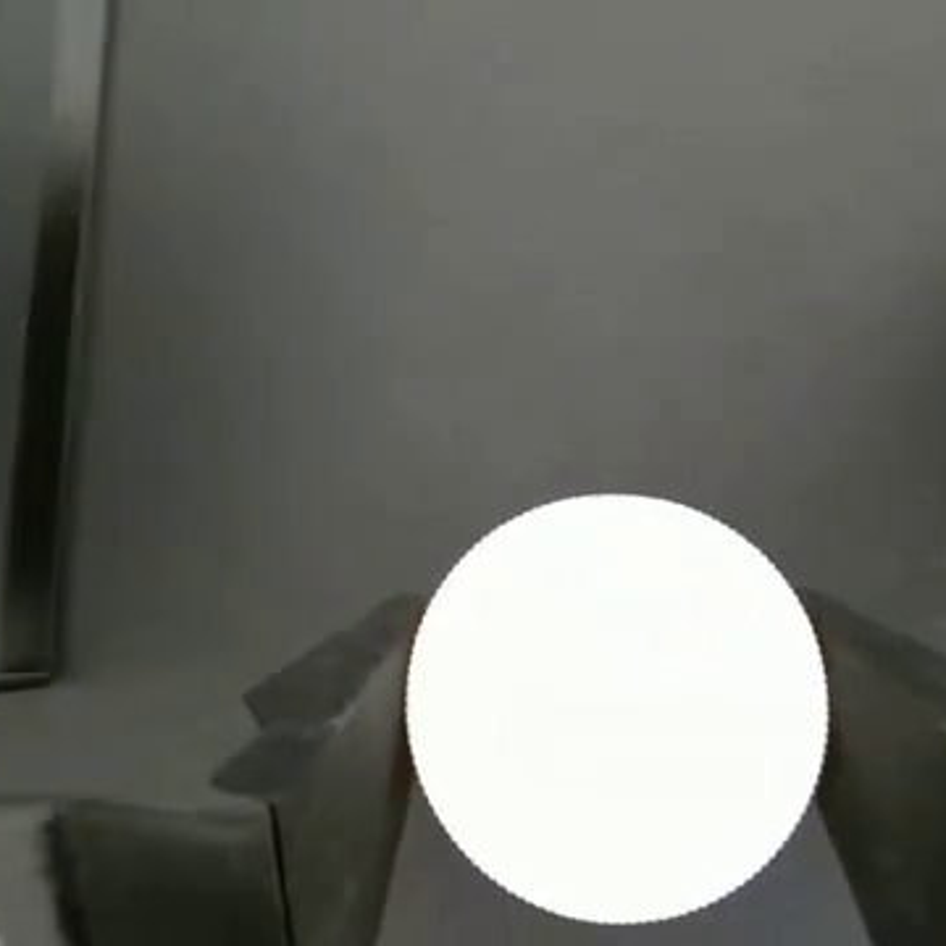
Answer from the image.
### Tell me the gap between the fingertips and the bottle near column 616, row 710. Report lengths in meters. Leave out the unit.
0.023

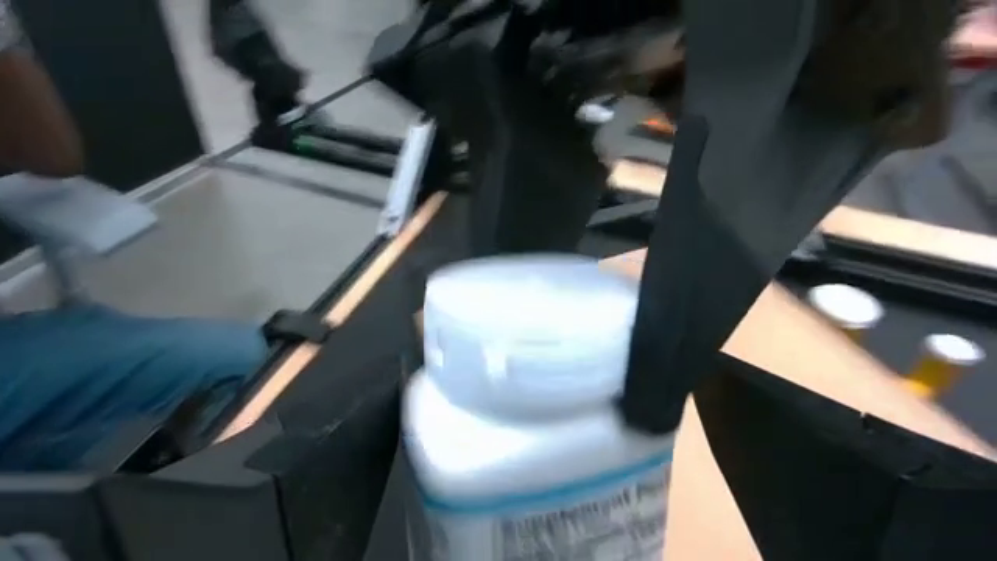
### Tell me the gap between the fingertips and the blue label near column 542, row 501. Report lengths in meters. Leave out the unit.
0.033

